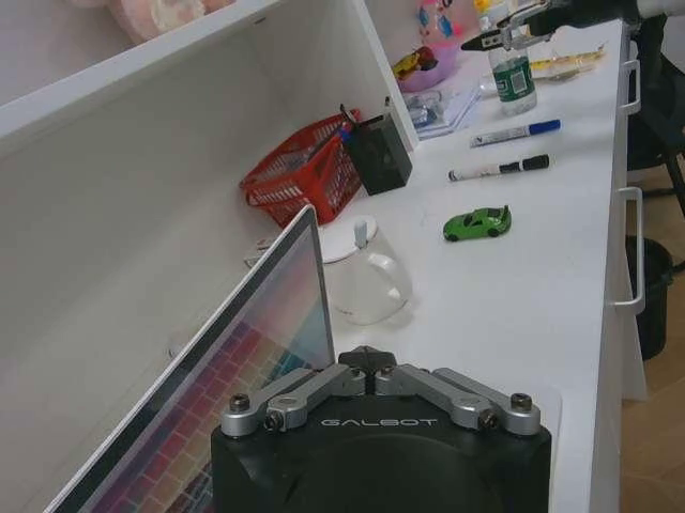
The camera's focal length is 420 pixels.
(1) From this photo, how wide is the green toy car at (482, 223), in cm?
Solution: Looks like 3.4 centimeters.
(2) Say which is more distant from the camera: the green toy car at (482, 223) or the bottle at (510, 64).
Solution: The more distant is the bottle.
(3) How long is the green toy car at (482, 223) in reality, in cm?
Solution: Looks like 7.9 centimeters.
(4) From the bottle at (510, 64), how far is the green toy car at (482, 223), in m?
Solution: My estimate is 0.353 meters.
